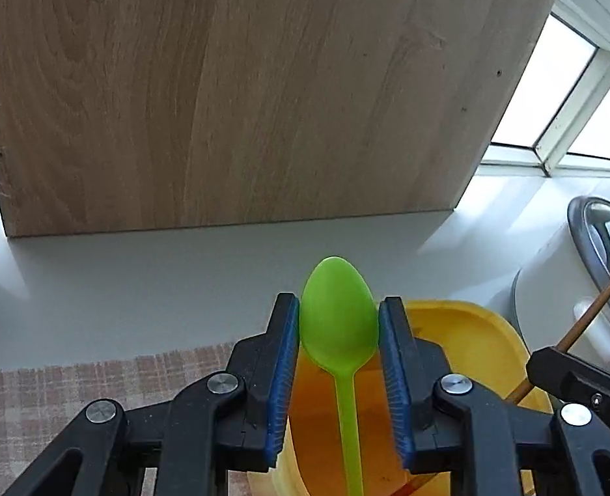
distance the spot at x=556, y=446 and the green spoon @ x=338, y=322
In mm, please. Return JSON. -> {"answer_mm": 71}
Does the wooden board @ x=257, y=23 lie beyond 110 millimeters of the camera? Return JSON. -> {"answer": true}
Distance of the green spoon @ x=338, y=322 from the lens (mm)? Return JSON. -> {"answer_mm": 118}
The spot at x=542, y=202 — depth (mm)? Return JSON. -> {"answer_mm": 690}
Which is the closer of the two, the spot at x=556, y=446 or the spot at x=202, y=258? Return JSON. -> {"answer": "spot at x=556, y=446"}
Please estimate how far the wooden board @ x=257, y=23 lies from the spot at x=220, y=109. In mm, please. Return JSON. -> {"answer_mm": 75}
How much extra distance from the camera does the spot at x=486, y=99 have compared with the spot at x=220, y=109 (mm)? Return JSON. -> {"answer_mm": 116}
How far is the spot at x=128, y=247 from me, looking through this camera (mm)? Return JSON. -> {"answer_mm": 337}
